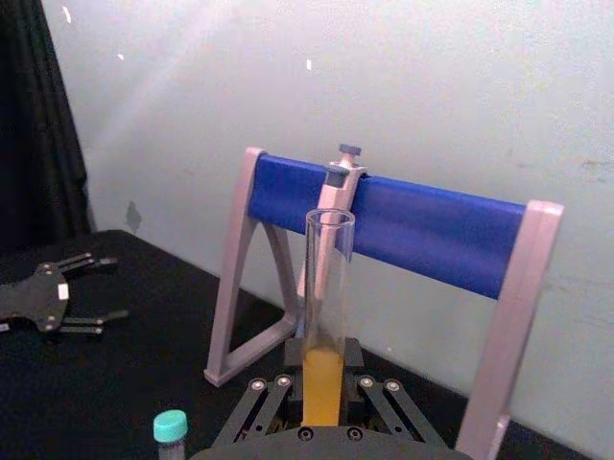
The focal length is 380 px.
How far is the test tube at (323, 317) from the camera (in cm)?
13.3
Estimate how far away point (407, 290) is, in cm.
45.9
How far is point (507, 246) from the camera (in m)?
0.26
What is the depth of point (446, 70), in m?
0.36
